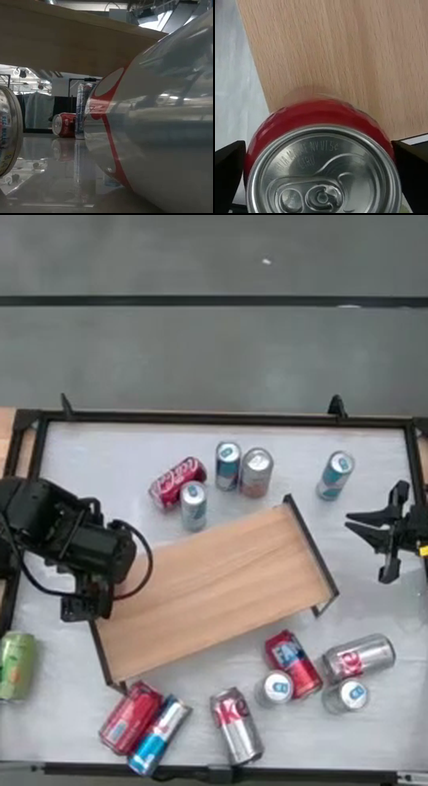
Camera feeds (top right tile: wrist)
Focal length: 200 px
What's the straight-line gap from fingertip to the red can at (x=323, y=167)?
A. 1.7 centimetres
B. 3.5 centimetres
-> B
